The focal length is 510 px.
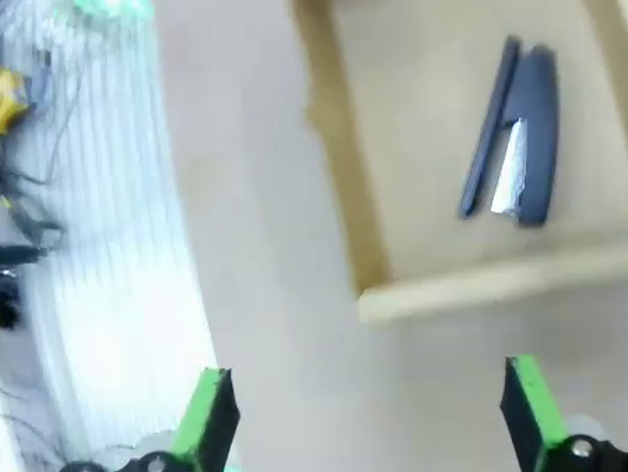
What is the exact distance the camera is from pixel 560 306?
12.00 inches

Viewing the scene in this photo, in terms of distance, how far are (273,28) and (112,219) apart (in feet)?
1.297

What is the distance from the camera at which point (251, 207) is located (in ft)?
1.320

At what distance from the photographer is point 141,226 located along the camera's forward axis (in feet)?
2.101

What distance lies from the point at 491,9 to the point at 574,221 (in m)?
0.158

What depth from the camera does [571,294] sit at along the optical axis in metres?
0.301

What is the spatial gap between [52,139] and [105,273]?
23.5cm

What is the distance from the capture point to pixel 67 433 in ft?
2.405

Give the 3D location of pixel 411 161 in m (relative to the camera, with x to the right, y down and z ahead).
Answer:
(0.068, -0.052, 0.346)

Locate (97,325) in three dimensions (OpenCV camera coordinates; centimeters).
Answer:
(-31.7, 13.0, 68.6)

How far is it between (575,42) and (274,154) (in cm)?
23.8

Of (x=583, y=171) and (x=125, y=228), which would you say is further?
(x=125, y=228)

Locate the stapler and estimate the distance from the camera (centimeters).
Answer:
(514, 151), 30.3 centimeters

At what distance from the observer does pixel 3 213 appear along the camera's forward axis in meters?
0.729

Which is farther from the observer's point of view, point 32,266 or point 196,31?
point 32,266

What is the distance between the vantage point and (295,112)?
0.382 meters

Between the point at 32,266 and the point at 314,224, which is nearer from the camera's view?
the point at 314,224

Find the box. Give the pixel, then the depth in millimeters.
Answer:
[339, 164], 306 millimeters

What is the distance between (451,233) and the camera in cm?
33.6
